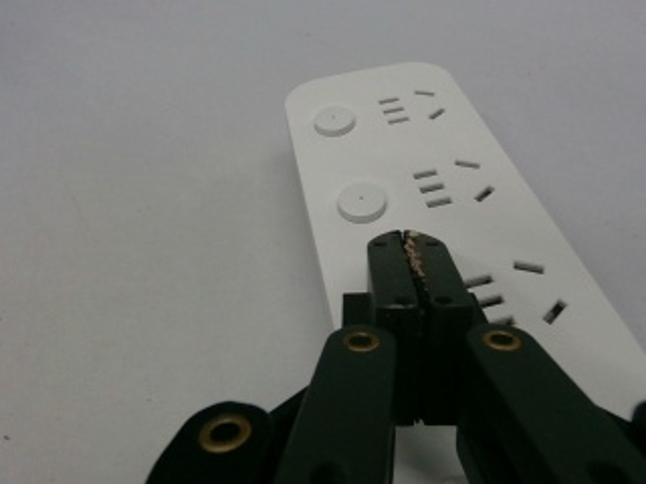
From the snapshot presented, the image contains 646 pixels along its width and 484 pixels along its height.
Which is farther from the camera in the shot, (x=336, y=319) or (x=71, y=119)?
(x=71, y=119)

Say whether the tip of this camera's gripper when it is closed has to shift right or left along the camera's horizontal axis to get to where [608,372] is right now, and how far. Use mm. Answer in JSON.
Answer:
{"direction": "right", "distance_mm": 44}

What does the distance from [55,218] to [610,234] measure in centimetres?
21.6

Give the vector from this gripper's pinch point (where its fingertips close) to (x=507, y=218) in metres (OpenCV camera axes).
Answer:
(0.034, -0.013, 0.009)

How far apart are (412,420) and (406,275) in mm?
26

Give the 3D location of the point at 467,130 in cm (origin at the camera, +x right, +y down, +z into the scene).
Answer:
(4.9, -3.8, 14.6)

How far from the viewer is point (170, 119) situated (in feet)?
0.735

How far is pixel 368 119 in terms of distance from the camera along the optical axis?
15.6cm

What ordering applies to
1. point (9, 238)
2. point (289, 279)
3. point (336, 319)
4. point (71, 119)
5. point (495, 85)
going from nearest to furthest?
point (336, 319) → point (289, 279) → point (9, 238) → point (495, 85) → point (71, 119)

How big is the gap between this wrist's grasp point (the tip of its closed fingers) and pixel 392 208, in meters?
0.024

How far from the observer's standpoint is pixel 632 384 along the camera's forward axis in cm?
8.8

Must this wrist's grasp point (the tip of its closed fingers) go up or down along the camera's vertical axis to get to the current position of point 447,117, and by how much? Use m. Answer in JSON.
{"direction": "up", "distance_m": 0.050}

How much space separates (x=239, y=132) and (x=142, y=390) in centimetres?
12.3

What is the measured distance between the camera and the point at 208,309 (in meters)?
0.151

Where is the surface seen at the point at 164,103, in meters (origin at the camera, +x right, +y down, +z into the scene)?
(-0.081, -0.072, 0.234)

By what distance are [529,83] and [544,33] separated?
53 millimetres

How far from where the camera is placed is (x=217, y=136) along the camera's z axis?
0.211m

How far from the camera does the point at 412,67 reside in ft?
0.568

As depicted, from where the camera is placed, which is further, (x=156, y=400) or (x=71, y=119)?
(x=71, y=119)

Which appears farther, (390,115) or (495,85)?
(495,85)

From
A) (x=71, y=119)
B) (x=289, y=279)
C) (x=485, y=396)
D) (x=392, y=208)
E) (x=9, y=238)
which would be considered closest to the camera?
(x=485, y=396)

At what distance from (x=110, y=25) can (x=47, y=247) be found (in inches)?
7.64

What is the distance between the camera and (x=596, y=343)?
0.095 meters

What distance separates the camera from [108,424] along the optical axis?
0.430ft

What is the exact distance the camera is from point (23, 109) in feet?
0.804

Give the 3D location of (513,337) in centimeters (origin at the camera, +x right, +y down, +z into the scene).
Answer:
(3.1, 1.5, 6.8)

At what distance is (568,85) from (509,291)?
6.04 inches
